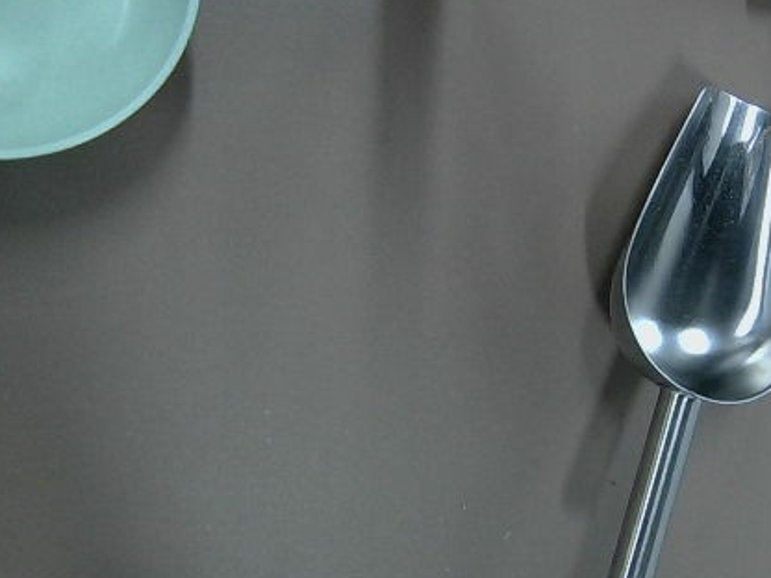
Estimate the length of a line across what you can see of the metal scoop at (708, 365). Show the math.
Physical size ~ 7.7 cm
Endpoints: (612, 322), (766, 391)
Size in pixels = sqrt((766 - 612)**2 + (391 - 322)**2) = 169 px
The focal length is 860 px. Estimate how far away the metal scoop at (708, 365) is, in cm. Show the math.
Depth = focal length * physical size / size in pixels = 860 * 7.7 / 169 = 39.2 cm
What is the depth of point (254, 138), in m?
0.358
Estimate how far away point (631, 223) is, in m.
0.406
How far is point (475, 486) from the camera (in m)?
0.395
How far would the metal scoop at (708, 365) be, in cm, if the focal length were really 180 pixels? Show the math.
Depth = focal length * physical size / size in pixels = 180 * 7.7 / 169 = 8.2 cm
